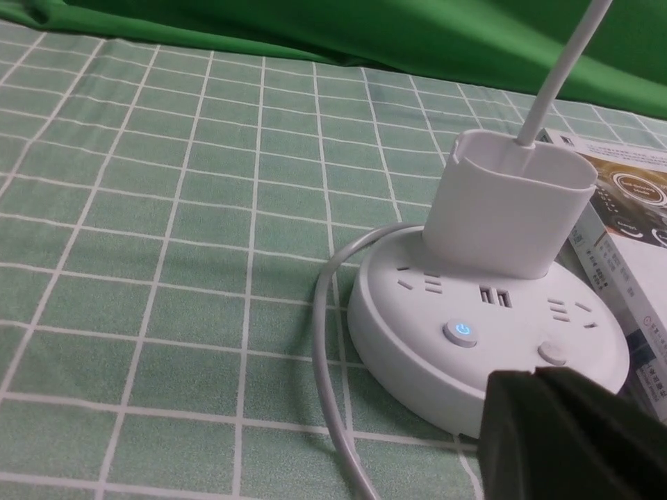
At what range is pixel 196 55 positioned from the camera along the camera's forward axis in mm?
600

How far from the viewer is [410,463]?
0.273 m

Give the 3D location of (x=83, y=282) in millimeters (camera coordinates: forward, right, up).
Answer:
(326, -133, -18)

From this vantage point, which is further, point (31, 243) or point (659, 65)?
point (659, 65)

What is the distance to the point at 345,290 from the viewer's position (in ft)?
1.165

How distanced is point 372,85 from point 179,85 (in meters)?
0.188

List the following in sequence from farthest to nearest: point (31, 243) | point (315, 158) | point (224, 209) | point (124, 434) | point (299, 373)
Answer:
point (315, 158) → point (224, 209) → point (31, 243) → point (299, 373) → point (124, 434)

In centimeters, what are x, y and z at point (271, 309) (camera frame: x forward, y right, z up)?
(33.3, -3.3, -3.2)

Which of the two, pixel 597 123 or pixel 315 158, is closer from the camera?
pixel 315 158

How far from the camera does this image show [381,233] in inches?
15.94

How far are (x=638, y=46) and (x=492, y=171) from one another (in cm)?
43.5

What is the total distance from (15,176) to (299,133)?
0.216 m

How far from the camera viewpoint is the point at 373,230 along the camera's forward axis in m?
0.404

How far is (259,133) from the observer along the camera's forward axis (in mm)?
497

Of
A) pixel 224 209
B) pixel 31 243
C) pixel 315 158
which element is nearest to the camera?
pixel 31 243

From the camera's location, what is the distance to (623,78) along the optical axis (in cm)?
66.3

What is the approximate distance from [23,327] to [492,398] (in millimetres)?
255

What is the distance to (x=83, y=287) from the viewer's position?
323mm

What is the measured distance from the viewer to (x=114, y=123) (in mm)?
468

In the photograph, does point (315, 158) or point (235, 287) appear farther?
point (315, 158)

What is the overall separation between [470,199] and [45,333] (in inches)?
8.55

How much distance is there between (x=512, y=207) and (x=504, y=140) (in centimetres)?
4.2

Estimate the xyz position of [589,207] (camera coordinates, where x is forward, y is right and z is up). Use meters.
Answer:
(0.405, 0.159, 0.027)
